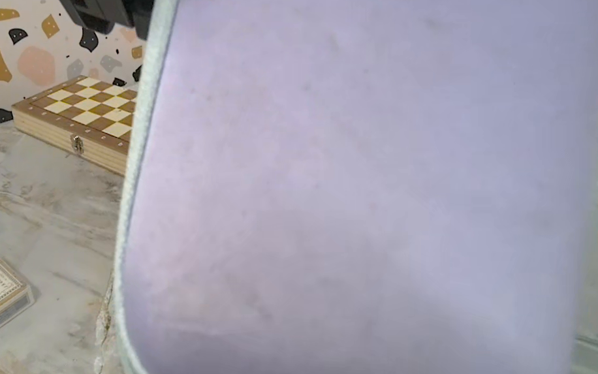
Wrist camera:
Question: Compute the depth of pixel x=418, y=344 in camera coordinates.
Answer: 7.2 cm

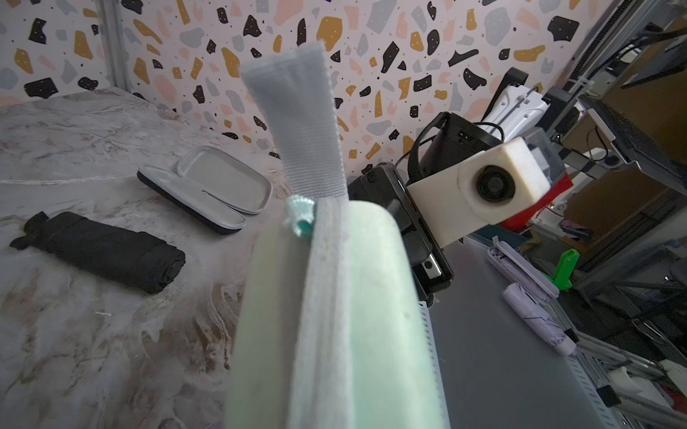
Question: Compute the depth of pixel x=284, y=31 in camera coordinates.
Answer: 55.5 cm

